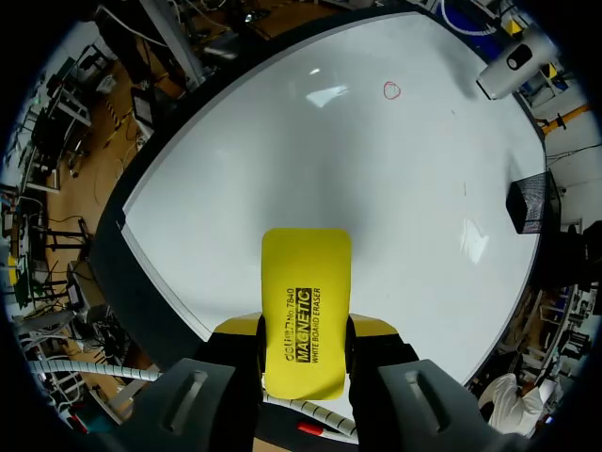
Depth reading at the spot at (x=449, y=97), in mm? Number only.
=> 202
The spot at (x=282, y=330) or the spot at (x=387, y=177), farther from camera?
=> spot at (x=387, y=177)
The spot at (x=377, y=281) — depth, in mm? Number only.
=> 186
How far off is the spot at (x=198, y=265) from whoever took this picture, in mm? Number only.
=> 182
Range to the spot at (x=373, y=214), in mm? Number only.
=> 189
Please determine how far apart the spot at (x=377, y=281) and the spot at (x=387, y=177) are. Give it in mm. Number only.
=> 107
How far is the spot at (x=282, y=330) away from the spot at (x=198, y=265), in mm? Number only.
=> 138
